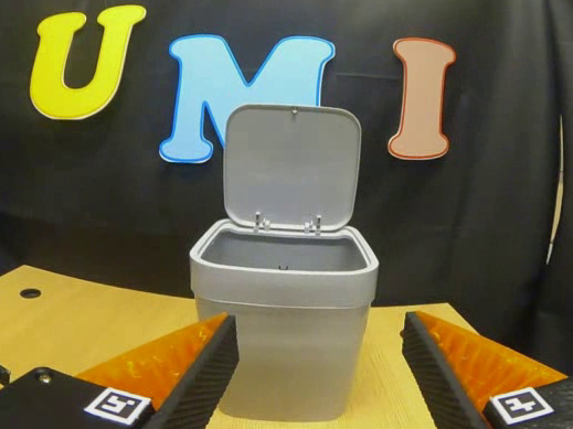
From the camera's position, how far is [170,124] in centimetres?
66.8

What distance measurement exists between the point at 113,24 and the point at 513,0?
965mm

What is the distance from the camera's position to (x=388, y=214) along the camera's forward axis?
74.8cm

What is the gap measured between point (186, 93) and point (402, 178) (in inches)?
19.74

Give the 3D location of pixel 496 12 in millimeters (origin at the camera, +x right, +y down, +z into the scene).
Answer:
(498, -537, 591)

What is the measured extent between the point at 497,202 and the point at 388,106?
0.37 metres

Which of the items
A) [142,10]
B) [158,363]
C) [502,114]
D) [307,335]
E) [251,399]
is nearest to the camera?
[158,363]

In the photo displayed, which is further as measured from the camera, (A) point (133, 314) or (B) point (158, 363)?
(A) point (133, 314)

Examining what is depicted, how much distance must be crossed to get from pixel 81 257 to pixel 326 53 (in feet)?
2.59

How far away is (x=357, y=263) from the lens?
0.42 metres

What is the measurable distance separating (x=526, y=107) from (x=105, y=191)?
979 mm

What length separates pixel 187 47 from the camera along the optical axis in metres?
0.62

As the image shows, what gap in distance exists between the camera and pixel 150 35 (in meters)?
0.62

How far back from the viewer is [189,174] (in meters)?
0.70

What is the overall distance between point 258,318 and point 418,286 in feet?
1.94

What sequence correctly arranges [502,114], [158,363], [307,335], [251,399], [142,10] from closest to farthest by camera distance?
[158,363]
[307,335]
[251,399]
[142,10]
[502,114]

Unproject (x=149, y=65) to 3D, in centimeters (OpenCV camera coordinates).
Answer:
(-29.9, -34.3, 63.5)

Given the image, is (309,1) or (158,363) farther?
(309,1)

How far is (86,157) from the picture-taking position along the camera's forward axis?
0.69 m

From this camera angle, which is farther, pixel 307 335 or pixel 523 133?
pixel 523 133

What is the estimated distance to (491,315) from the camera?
76.9cm

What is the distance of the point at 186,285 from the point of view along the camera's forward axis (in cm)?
77.8

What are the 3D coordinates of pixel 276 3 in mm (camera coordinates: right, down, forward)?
(-32, -496, 608)
